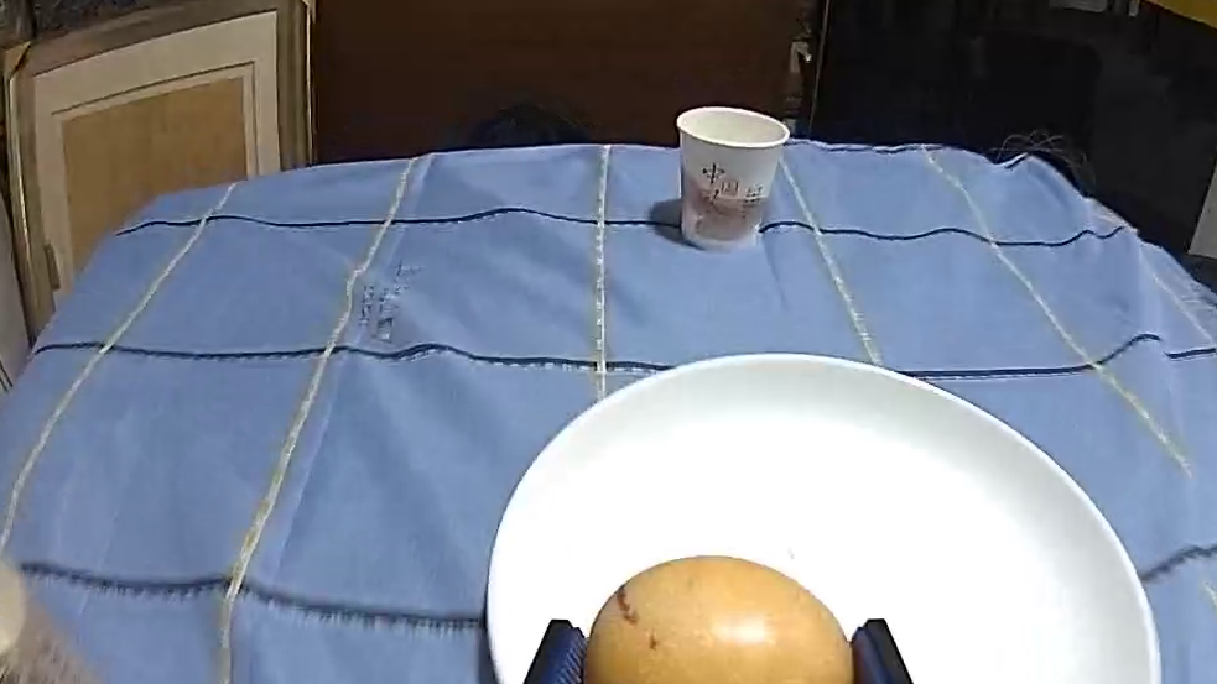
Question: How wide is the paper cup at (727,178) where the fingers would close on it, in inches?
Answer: 2.4in, roughly.

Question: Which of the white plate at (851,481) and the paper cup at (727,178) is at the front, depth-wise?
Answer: Going with the white plate.

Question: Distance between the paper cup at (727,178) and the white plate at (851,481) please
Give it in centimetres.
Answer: My estimate is 22.7cm.

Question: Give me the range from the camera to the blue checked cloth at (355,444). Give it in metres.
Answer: It's roughly 0.334m from the lens.

